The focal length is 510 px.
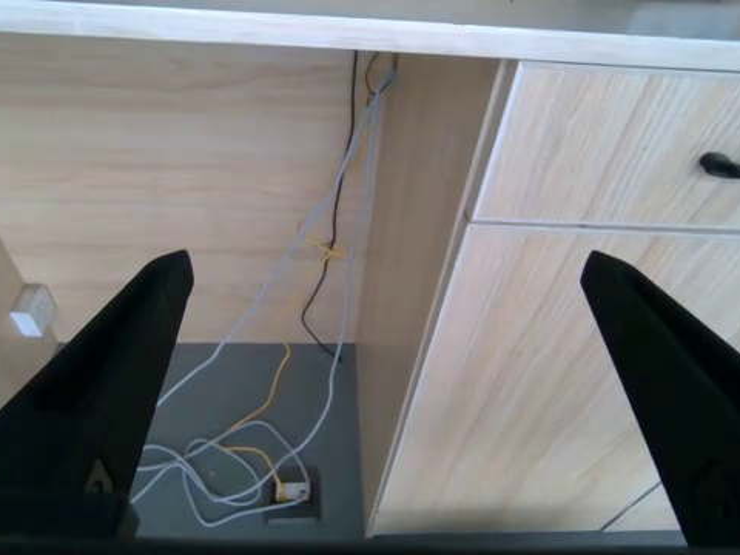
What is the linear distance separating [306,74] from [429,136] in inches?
14.82

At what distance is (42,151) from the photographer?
0.874m

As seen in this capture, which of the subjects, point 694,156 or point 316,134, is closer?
point 694,156

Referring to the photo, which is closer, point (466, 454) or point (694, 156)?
point (694, 156)

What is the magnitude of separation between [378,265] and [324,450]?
47.9cm

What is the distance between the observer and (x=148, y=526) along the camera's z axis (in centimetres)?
97.8

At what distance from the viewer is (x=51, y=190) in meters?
0.927

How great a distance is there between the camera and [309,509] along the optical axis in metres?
1.013

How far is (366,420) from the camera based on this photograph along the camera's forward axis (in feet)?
3.255

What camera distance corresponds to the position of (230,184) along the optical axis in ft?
3.080

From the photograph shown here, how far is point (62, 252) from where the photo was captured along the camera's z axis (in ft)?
3.372

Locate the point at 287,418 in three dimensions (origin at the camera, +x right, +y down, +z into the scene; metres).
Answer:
(-0.180, 0.310, 1.124)

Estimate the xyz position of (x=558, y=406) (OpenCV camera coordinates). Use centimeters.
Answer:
(21.7, 14.9, 60.2)

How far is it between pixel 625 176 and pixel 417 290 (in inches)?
9.29

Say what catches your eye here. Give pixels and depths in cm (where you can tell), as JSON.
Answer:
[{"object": "floor cables", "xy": [247, 447]}, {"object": "cupboard fronts", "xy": [551, 346], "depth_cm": 51.5}]

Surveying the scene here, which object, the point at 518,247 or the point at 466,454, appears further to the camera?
the point at 466,454

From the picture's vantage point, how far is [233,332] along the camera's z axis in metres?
1.225

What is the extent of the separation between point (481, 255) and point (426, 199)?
117 mm
